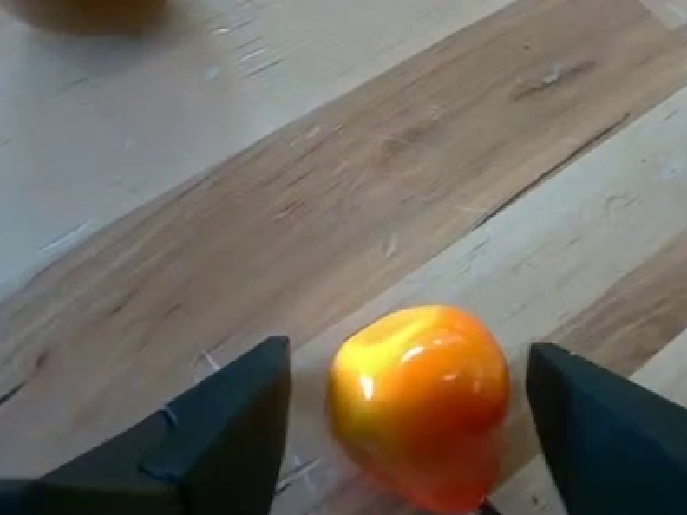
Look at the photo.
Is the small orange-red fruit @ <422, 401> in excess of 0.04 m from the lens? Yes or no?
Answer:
yes
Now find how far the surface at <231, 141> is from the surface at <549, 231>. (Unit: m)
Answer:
Roughly 0.073 m.
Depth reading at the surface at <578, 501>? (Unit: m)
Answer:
Approximately 0.082 m.
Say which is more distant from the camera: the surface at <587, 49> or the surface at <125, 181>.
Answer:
The surface at <587, 49> is further.
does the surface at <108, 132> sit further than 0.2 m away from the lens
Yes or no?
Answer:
no
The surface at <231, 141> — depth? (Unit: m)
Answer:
The camera is 0.125 m from the surface at <231, 141>.
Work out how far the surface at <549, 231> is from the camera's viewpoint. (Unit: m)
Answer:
About 0.125 m from the camera.
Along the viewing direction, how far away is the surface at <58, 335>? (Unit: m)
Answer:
Depth: 0.108 m.
